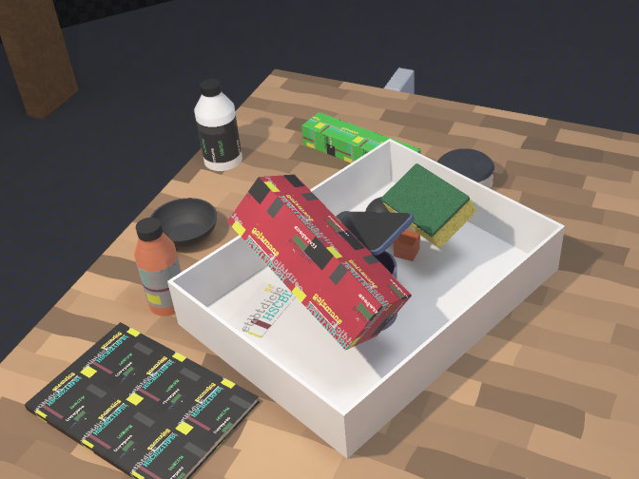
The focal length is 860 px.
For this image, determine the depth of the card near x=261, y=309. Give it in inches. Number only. 43.6
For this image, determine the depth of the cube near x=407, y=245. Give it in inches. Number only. 45.0
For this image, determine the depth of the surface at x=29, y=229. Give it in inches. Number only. 109.1
